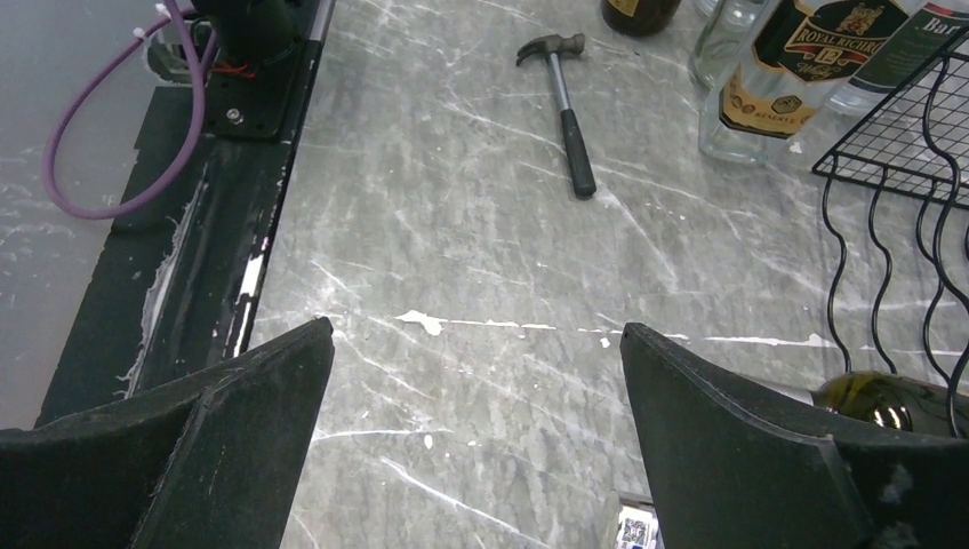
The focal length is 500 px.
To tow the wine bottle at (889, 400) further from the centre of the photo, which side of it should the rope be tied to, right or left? Right
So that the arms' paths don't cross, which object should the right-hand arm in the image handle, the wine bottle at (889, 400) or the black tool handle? The wine bottle
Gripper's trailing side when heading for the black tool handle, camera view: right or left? Left
